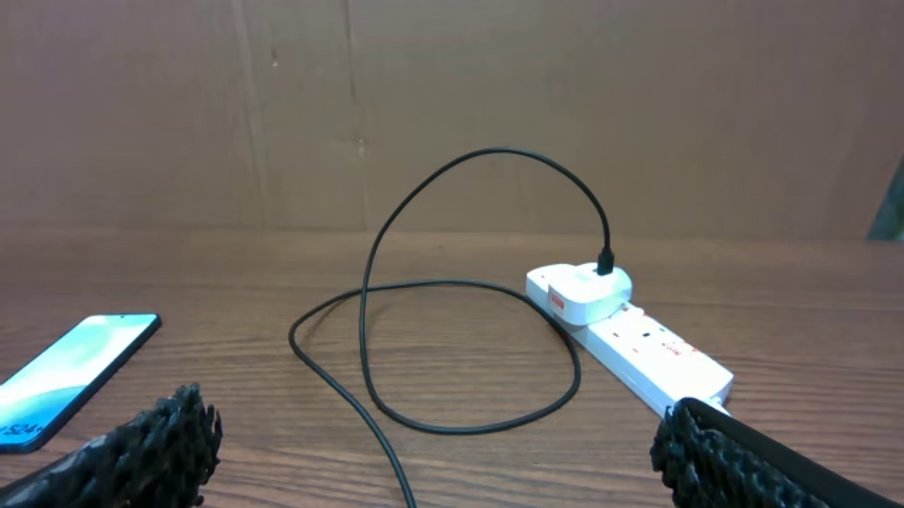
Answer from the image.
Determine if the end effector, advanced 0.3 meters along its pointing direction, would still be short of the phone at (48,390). No
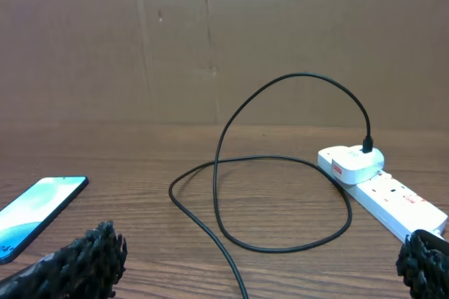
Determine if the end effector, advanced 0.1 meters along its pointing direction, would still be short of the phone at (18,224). Yes
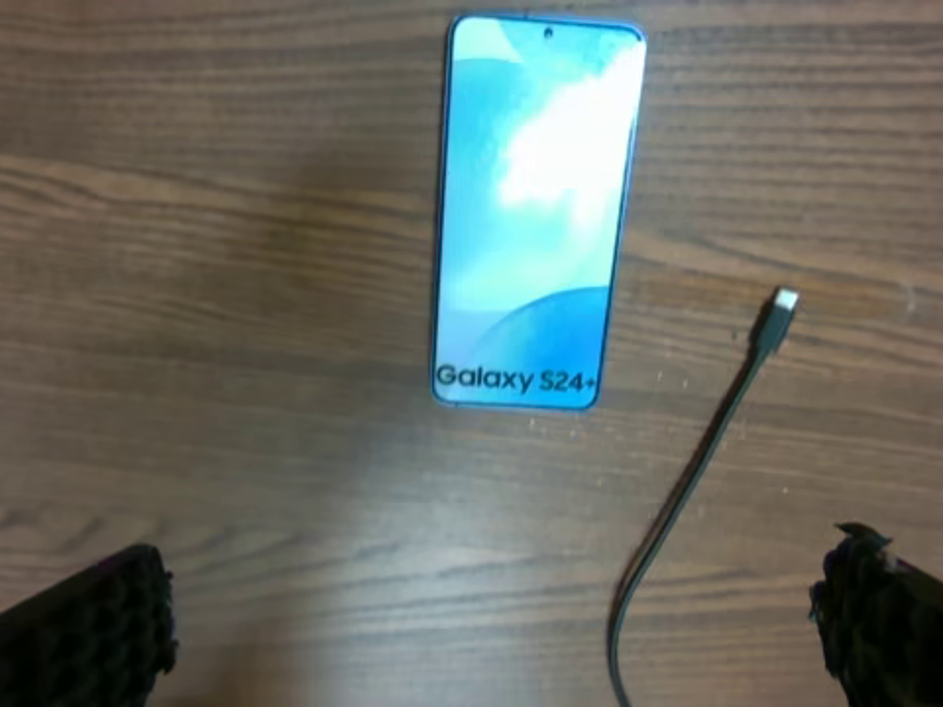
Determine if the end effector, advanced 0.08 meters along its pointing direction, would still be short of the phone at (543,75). Yes
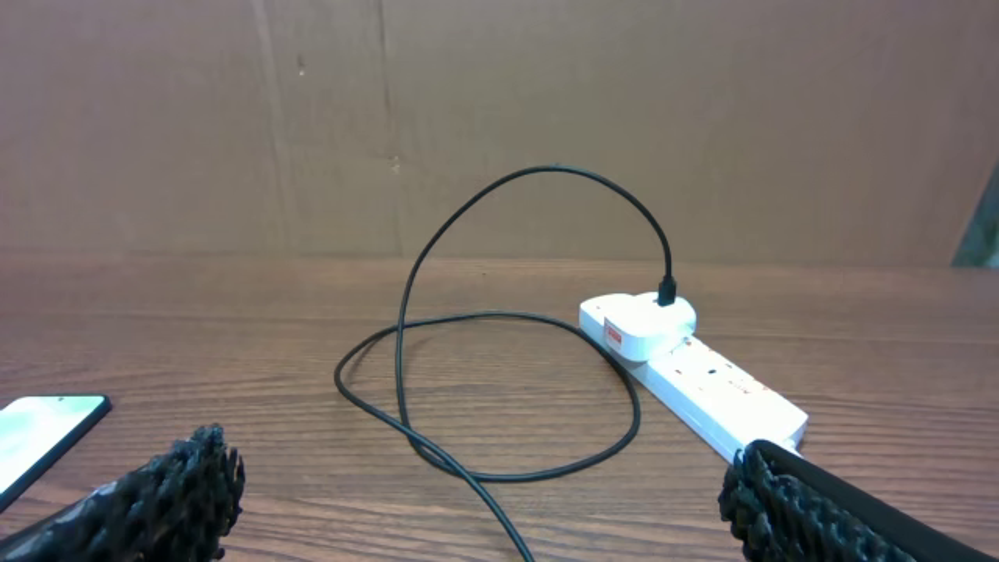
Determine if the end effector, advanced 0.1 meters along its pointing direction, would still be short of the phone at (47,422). Yes
